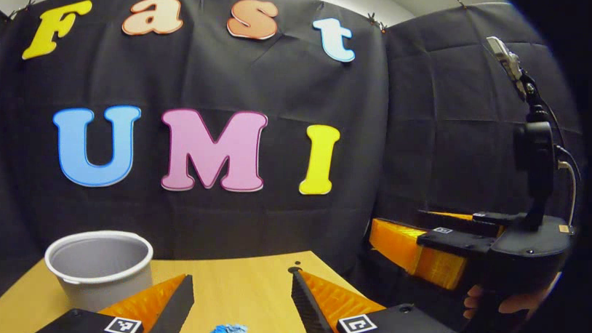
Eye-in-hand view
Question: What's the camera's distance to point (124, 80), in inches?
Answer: 20.0 inches

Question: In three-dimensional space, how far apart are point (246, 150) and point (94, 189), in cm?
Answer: 49.7 centimeters

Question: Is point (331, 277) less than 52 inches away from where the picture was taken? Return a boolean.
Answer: true

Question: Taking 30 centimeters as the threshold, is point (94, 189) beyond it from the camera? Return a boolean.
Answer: true

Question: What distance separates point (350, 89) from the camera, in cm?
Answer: 88.0 centimeters

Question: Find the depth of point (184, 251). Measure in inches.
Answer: 25.1 inches

